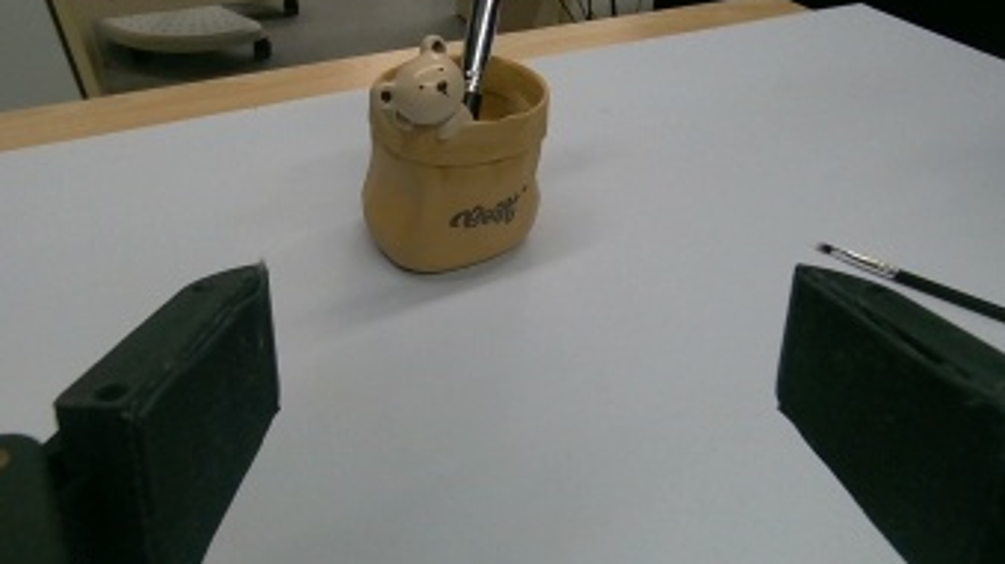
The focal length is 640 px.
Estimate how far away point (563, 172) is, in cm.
37.6
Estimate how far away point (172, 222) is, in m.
0.323
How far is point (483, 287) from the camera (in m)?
0.298
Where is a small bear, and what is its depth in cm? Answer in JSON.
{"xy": [424, 93], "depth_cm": 23.8}
